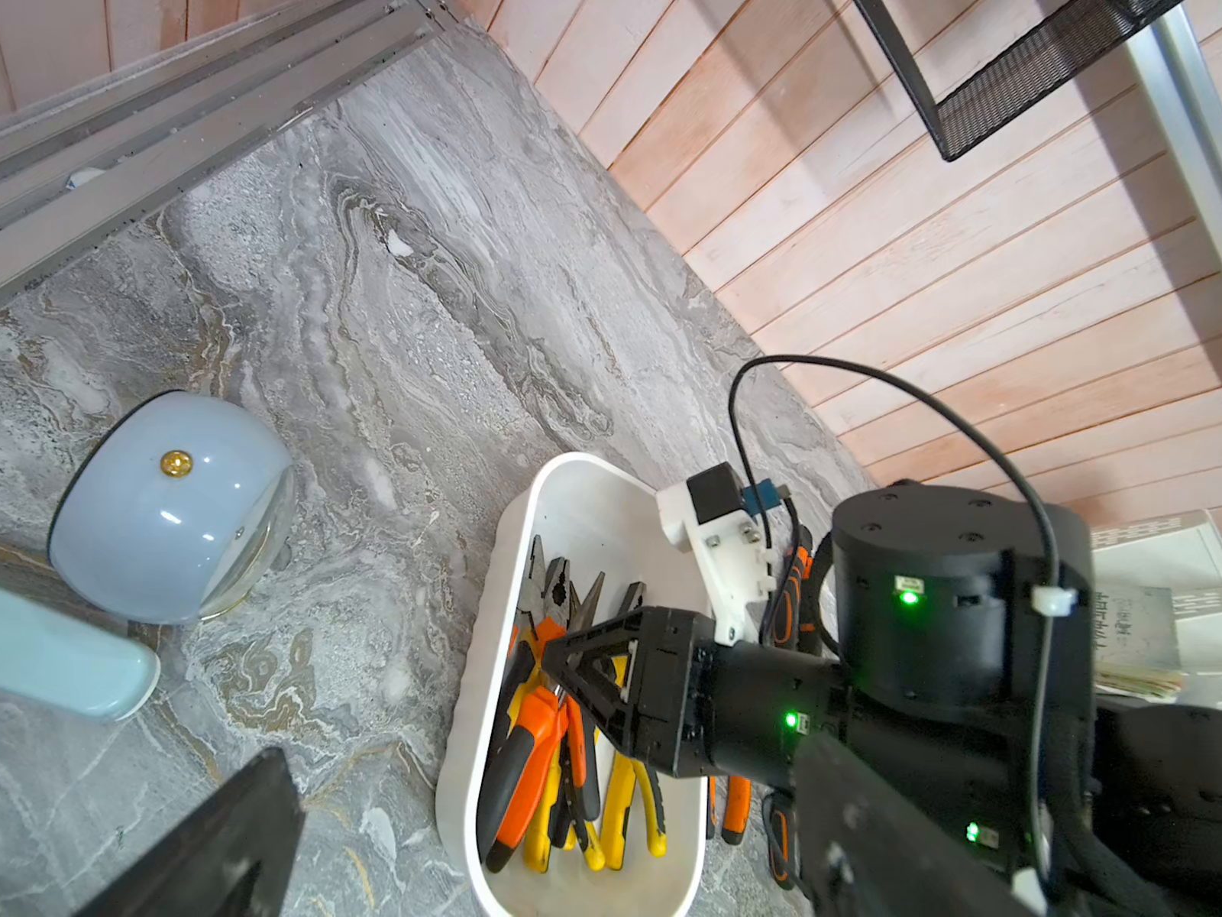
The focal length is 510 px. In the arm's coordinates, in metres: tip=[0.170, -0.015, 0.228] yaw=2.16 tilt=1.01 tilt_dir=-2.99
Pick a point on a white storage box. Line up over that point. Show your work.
White storage box: pixel (591, 513)
Going straight down, the gripper lands at: (304, 726)
Gap right in the picture ≈ 0.180 m
Gap up in the picture ≈ 0.134 m
Picture right, in the arm's axes = (cos(yaw), sin(yaw)) = (cos(2.16), sin(2.16)) = (-0.556, 0.831)
Picture up, in the arm's axes = (-sin(yaw), cos(yaw)) = (-0.831, -0.556)
Move = gap right * picture right + gap up * picture up = 0.180 * (-0.556, 0.831) + 0.134 * (-0.831, -0.556) = (-0.211, 0.075) m
Goal = tip + move = (0.170, -0.015) + (-0.211, 0.075) = (-0.041, 0.060) m
Length of the move = sqrt((-0.211)^2 + 0.075^2) = 0.224 m
Lined up before moving (within 0.02 m)? 0.224 >= 0.02, so no
